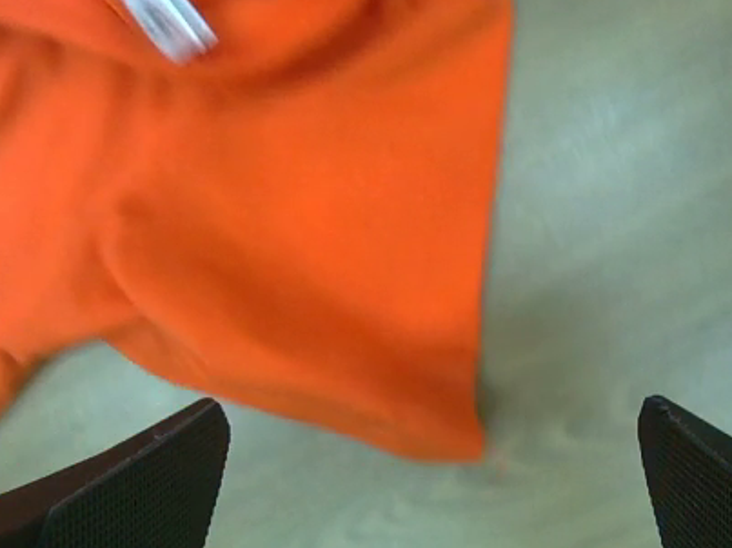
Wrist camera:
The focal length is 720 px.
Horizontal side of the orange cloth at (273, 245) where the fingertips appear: right
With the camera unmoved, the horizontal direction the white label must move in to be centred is right.
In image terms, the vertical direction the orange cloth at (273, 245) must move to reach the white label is up.
